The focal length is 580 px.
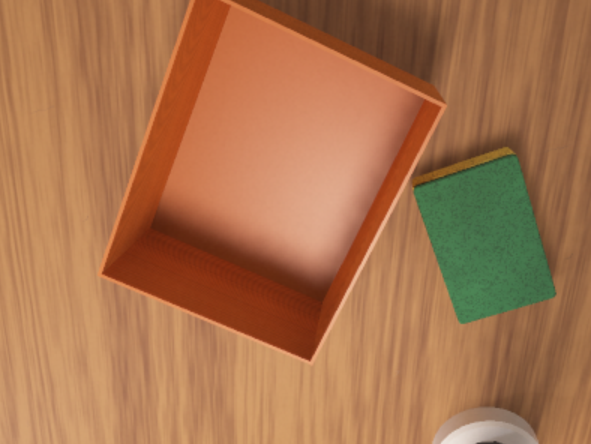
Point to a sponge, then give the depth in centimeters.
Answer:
(485, 236), 38.8 centimeters

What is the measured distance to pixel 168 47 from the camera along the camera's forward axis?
40.0 cm

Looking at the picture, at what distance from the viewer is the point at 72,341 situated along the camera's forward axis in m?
0.50

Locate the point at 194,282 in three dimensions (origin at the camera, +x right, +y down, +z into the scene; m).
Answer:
(-0.068, 0.041, 0.404)

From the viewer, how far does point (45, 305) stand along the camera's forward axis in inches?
19.20

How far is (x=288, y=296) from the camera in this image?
1.433 feet

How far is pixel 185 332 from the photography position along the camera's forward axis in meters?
0.48

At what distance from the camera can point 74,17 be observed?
402 mm

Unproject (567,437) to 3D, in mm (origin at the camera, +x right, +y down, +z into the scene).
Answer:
(228, 181, 465)

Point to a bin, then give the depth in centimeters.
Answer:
[266,173], 41.8 centimeters

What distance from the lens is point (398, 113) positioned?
0.39 meters

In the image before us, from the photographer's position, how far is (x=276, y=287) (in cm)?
44.2
